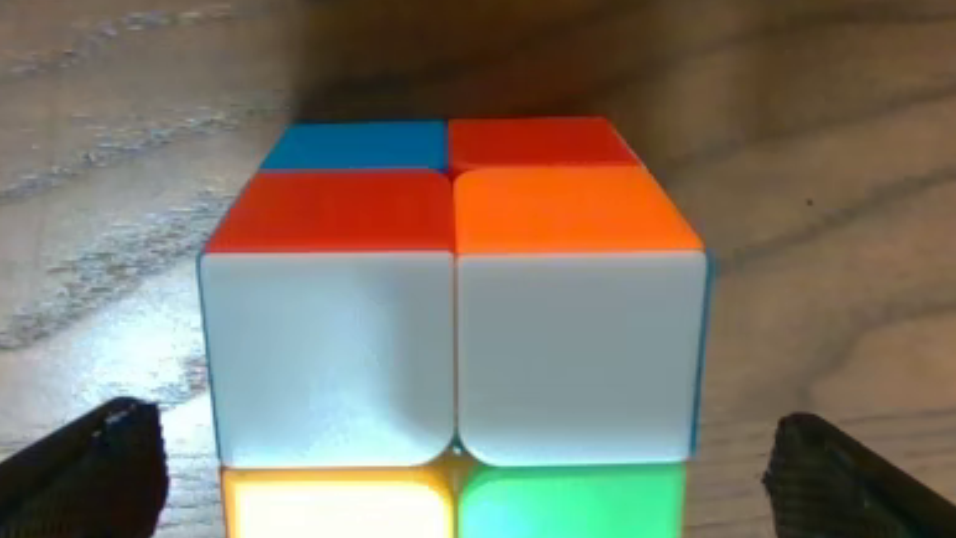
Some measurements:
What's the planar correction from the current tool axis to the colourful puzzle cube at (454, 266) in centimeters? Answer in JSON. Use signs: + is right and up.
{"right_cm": 0.0, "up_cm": 3.1}
